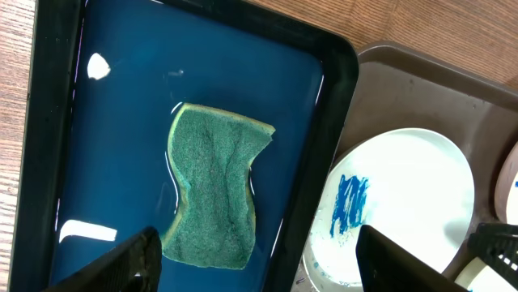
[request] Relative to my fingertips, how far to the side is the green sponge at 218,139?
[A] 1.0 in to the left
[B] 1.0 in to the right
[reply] [A] 1.0 in to the left
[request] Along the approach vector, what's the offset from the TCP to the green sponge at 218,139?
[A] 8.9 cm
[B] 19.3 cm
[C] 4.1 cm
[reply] [A] 8.9 cm
